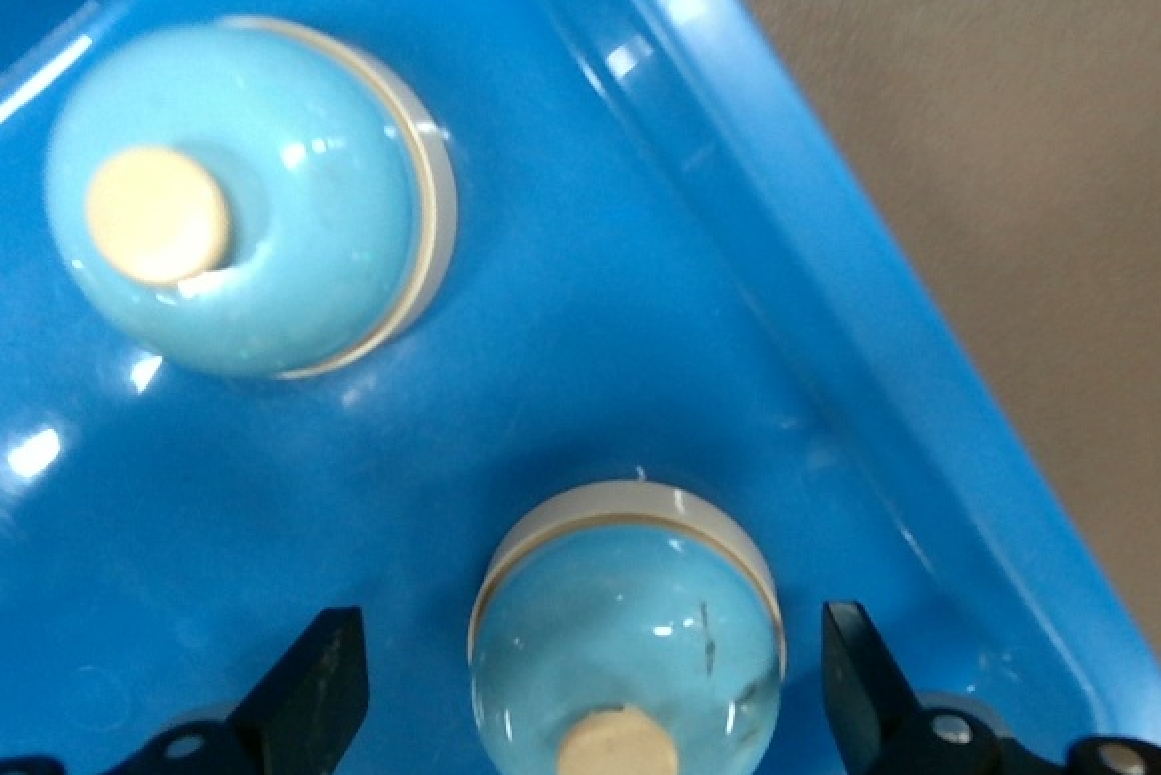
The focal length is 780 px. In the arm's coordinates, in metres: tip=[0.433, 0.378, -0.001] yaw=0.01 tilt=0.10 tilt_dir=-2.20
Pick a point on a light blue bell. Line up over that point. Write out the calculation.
Light blue bell: at (627, 643)
Where the gripper would land: (593, 617)
Gap right in the picture ≈ 0.010 m
Gap up in the picture ≈ 0.014 m, ignoring height (the point only appears below the landing spot because of the viewpoint)
Picture right, in the arm's axes = (cos(yaw), sin(yaw)) = (cos(0.01), sin(0.01)) = (1.000, 0.010)
Picture up, in the arm's axes = (-sin(yaw), cos(yaw)) = (-0.010, 1.000)
Move = gap right × picture right + gap up × picture up = 0.010 × (1.000, 0.010) + 0.014 × (-0.010, 1.000) = (0.010, 0.014) m
Target = tip + move = (0.433, 0.378) + (0.010, 0.014) = (0.443, 0.392) m
Length of the move = √(0.010² + 0.014²) = 0.017 m
Lined up already (within 0.02 m)? 0.017 < 0.02, so yes
